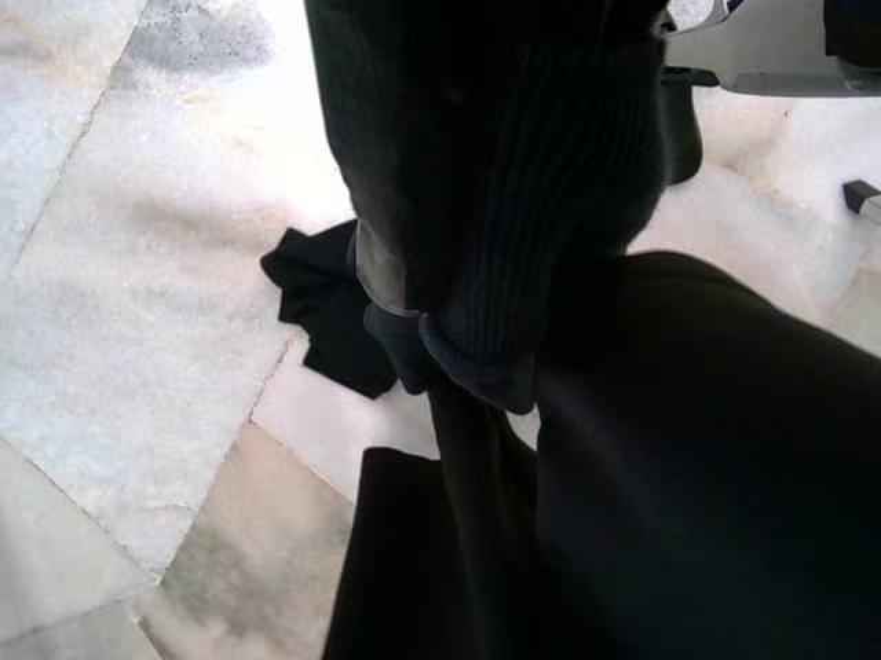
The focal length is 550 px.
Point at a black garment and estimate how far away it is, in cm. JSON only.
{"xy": [325, 301], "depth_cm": 58.6}
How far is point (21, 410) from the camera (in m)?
0.593
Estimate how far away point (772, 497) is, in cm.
6.7
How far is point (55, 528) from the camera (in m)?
0.602
